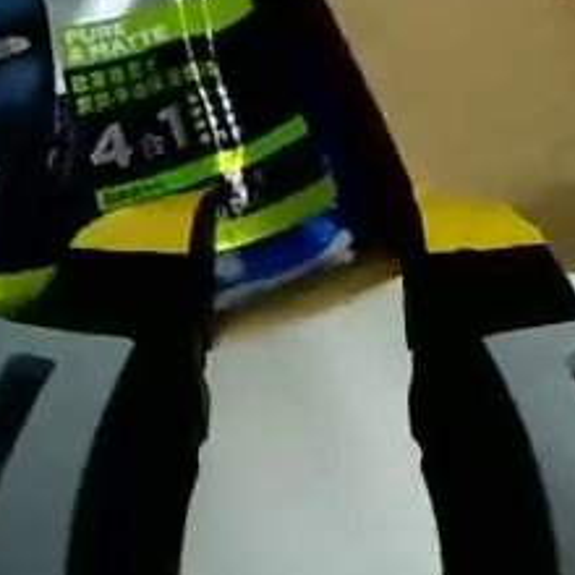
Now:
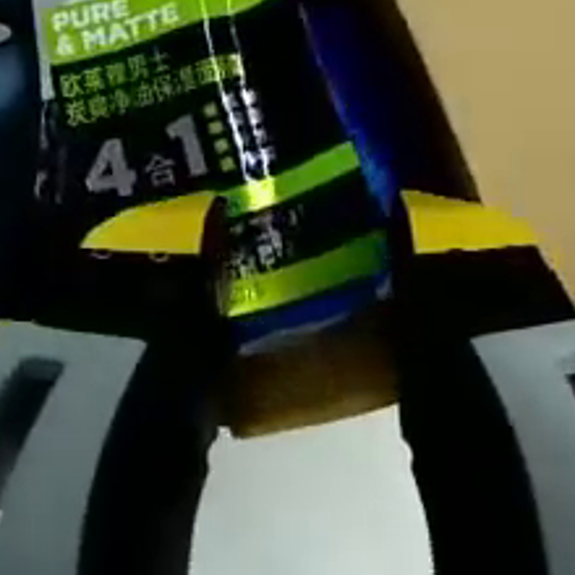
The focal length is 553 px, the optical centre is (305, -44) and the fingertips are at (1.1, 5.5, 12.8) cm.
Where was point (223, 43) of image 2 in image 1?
[202, 53]
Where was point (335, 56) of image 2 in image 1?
[289, 62]
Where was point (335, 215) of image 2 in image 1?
[290, 172]
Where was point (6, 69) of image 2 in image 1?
[25, 71]
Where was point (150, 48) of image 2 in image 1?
[144, 57]
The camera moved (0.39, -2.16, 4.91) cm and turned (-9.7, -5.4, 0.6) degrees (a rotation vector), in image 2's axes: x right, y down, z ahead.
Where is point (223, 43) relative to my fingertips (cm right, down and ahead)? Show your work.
In image 1: (202, 53)
Lens distortion: small
Corrected for the turn = (202, 53) rotated by (9.7, 5.4, -0.6) degrees = (257, -42)
Shift in y = -42 − 43 = -85 px
Pixels from centre = -42 − (-44) = 2 px
Depth = (focal length × move down − pixels from centre × move ahead) / shift = (553 × (-2.16) − 2 × 4.91) / (-85) = (-1194.48 − 9.82) / (-85) = -1204.3 / (-85) = 14.2 cm
Right of the camera = (x − centre x) × depth / focal length = (223 − 305) × 14.2 / 553 = -2.1 cm
Down from the camera = (y − centre y) × depth / focal length = (43 − (-44)) × 14.2 / 553 = 2.2 cm
Offset = (right, down, depth) − fingertips = (-2.1, 2.2, 14.2) − (1.1, 5.5, 12.8) = (-3.2, -3.3, 1.4) cm
Between the fingers? no
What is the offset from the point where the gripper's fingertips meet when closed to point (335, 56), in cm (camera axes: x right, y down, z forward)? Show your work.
In image 1: (289, 62)
Lens distortion: small
Corrected for the turn = (289, 62) rotated by (9.7, 5.4, -0.6) degrees = (342, -33)
Shift in y = -33 − 56 = -89 px
Pixels from centre = -33 − (-44) = 11 px
Depth = (focal length × move down − pixels from centre × move ahead) / shift = (553 × (-2.16) − 11 × 4.91) / (-89) = (-1194.48 − 54.01) / (-89) = -1248.49 / (-89) = 14.0 cm
Right of the camera = (x − centre x) × depth / focal length = (335 − 305) × 14.0 / 553 = 0.8 cm
Down from the camera = (y − centre y) × depth / focal length = (56 − (-44)) × 14.0 / 553 = 2.5 cm
Offset = (right, down, depth) − fingertips = (0.8, 2.5, 14.0) − (1.1, 5.5, 12.8) = (-0.3, -3.0, 1.2) cm
Between the fingers? no
